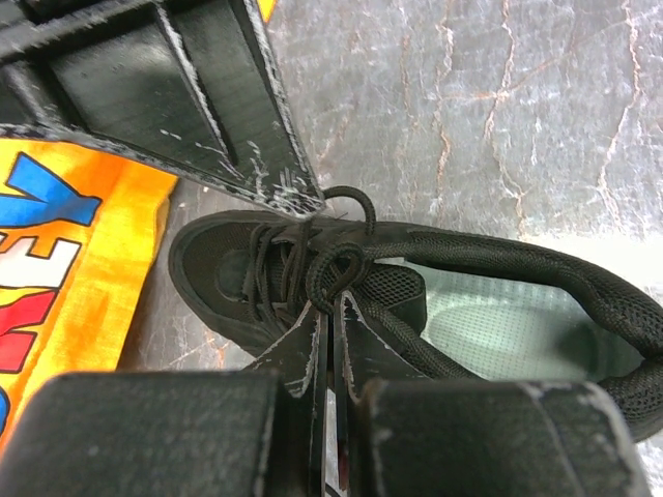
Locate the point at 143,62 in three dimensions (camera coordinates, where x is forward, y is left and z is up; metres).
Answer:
(0.113, 0.055, 0.053)

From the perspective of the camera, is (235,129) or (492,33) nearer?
(235,129)

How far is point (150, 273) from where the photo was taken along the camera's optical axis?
0.339 metres

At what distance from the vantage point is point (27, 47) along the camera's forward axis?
94 mm

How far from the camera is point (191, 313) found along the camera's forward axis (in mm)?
317

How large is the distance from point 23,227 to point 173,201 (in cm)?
10.6

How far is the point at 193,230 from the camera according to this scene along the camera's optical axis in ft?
0.828

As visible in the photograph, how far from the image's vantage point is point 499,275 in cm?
19.3

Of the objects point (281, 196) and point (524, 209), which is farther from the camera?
point (524, 209)

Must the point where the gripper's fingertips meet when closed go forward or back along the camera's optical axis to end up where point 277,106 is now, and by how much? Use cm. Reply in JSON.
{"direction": "back", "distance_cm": 1.9}

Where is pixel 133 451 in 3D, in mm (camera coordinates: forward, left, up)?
(30, 15, -15)

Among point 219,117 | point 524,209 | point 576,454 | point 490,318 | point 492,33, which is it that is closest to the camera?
point 576,454

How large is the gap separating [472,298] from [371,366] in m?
0.135

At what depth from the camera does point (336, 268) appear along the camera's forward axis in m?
0.168

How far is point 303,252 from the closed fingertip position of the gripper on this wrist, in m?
0.037

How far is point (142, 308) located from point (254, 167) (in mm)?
252

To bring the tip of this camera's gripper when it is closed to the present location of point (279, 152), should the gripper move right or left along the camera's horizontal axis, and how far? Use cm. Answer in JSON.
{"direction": "left", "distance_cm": 1.8}

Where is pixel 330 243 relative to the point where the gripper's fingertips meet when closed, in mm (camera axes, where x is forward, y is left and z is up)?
(15, 1, 21)

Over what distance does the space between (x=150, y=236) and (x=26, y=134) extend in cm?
23.7

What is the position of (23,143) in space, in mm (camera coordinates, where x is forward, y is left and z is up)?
(275, 215, 73)

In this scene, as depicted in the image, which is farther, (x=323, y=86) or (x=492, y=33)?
(x=323, y=86)

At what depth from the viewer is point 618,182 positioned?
0.749 ft

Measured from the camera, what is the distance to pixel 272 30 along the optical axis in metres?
0.340

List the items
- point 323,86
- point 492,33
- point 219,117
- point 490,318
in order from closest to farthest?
point 219,117, point 490,318, point 492,33, point 323,86

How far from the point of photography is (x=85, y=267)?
0.994ft

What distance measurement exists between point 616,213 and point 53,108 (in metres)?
0.261

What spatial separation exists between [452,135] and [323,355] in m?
0.219
